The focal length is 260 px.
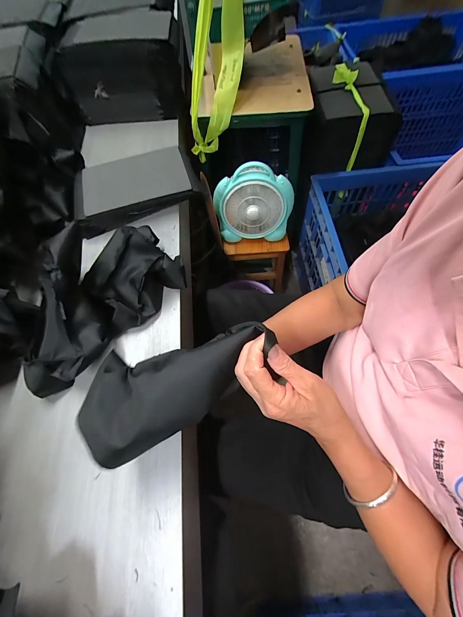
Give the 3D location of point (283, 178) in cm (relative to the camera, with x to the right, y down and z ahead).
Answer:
(14.6, -36.4, 72.8)

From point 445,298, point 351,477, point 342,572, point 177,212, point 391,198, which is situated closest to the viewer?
point 445,298

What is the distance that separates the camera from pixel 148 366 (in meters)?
0.301

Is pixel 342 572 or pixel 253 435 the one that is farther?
pixel 342 572

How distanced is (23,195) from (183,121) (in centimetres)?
47.0

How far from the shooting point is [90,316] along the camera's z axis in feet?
1.280

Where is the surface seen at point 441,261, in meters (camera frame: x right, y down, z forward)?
(0.181, -0.041, 0.225)

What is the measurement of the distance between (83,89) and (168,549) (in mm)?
966

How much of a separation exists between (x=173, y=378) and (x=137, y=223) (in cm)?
41.0

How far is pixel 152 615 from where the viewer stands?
0.942 ft

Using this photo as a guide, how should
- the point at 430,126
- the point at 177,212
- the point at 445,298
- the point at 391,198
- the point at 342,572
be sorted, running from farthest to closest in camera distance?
the point at 430,126 → the point at 391,198 → the point at 342,572 → the point at 177,212 → the point at 445,298

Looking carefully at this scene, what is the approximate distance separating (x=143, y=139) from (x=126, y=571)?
937 millimetres

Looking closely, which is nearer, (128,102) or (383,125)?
(128,102)

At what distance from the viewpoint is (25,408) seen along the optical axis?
15.48 inches

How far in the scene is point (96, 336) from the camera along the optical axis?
0.385 m

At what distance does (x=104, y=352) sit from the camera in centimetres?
42.1

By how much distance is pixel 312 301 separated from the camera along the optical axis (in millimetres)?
391

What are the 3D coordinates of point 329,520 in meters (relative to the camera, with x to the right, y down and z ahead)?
(0.152, 0.330, 0.404)

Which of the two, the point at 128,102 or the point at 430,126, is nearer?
the point at 128,102

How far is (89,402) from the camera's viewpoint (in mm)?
279

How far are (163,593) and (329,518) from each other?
253 mm

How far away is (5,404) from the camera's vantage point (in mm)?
398

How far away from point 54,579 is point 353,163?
125.9cm
